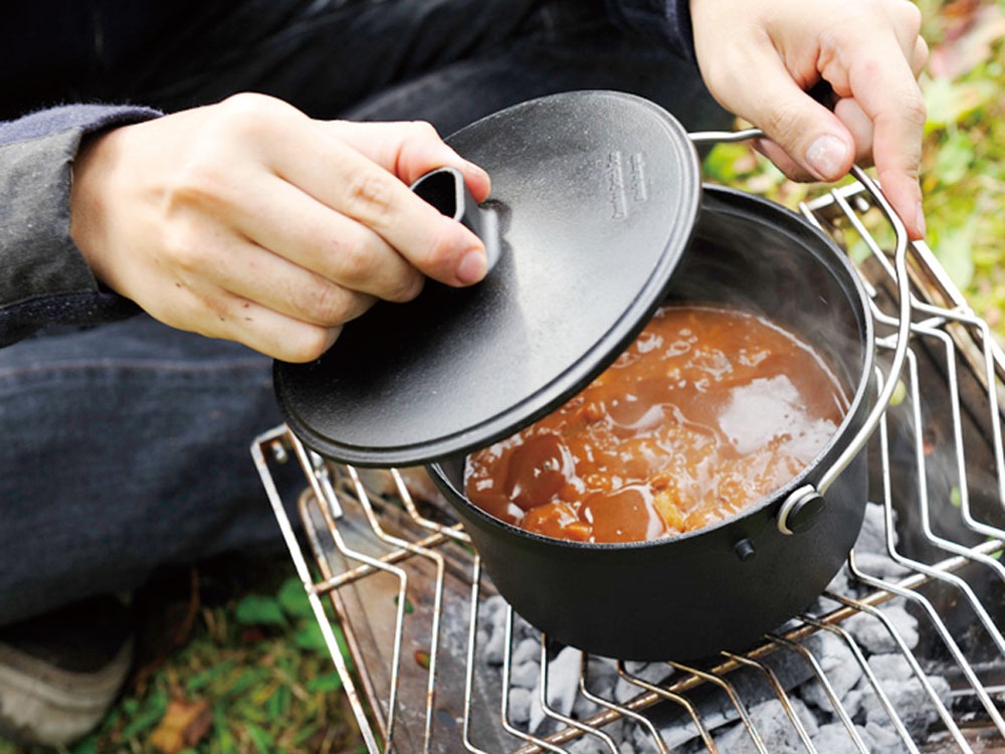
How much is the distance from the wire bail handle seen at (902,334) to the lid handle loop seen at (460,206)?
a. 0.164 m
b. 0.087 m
a
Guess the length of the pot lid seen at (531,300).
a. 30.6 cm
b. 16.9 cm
b
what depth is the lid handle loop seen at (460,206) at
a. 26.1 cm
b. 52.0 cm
b
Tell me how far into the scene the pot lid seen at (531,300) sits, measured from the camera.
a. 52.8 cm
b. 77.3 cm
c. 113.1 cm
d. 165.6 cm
a
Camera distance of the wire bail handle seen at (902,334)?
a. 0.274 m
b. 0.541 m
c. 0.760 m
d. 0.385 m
b
